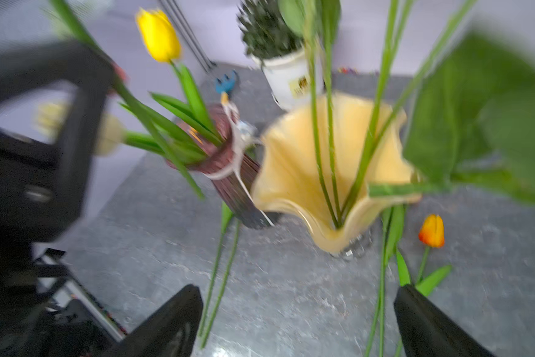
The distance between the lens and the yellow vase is 214 mm.
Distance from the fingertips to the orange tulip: 293 mm.
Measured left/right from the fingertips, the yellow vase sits 11 mm left.
